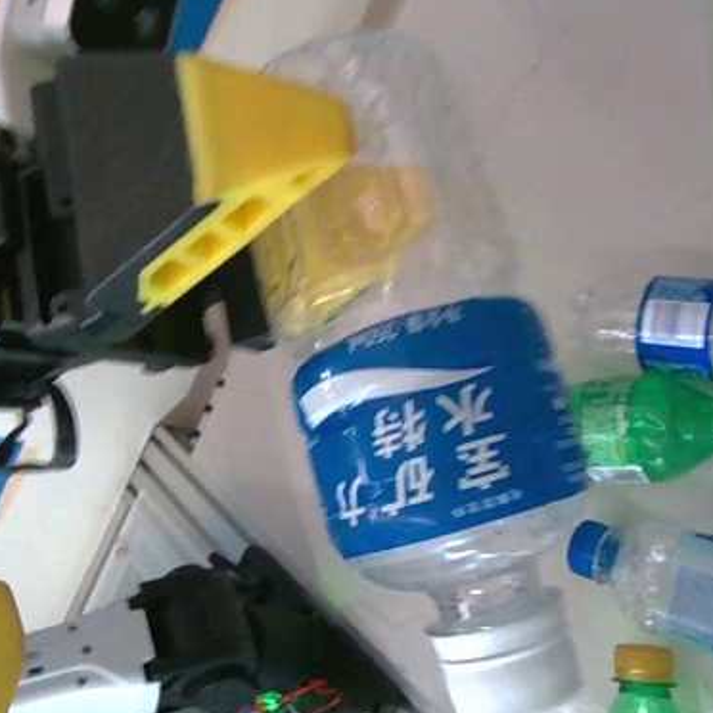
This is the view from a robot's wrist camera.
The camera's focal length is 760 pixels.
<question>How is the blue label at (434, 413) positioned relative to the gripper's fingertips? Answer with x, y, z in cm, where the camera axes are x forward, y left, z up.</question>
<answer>(6.5, -0.9, 2.1)</answer>
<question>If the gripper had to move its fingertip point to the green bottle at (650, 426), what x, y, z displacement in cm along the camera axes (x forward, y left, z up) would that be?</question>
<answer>(30.3, -13.9, -0.6)</answer>
